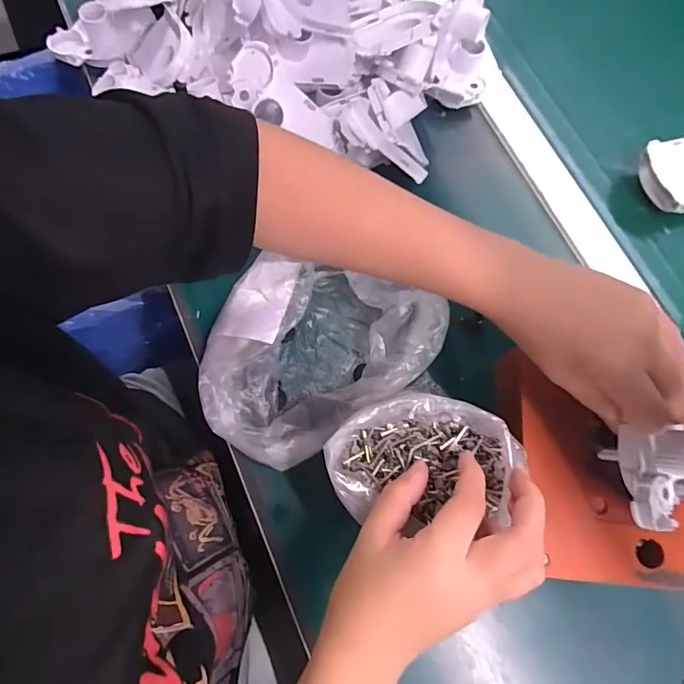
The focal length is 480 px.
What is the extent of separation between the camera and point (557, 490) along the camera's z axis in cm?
31.6

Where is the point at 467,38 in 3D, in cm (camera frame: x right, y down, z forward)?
(11.8, -28.9, 47.1)

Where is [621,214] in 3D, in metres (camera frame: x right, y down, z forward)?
(0.273, -0.124, 0.488)

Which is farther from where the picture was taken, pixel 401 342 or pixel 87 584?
pixel 401 342

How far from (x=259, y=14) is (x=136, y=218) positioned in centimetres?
23.5

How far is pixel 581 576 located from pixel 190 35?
53.0 cm

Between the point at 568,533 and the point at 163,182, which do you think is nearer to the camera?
the point at 163,182

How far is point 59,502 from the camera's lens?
20.7 centimetres

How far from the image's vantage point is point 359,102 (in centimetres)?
42.5

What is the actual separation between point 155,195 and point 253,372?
160 millimetres

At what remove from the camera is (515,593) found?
244mm

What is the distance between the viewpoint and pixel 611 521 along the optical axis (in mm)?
306

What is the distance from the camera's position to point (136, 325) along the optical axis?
0.631 m

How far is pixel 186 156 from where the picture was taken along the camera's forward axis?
0.861 ft

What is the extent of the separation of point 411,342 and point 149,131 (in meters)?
0.223

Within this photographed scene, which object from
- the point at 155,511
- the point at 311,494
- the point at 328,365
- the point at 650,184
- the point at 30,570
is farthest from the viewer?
the point at 650,184

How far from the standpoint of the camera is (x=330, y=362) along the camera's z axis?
1.305ft

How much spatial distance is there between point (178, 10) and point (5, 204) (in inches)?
14.65

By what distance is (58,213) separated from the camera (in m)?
0.215

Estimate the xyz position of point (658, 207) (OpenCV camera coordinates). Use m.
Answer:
(0.286, -0.121, 0.452)

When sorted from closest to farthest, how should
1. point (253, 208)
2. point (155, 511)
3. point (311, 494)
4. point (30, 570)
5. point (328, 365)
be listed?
point (30, 570) → point (155, 511) → point (253, 208) → point (311, 494) → point (328, 365)

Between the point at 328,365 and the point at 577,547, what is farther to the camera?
the point at 328,365

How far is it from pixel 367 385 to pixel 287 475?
9.3 centimetres
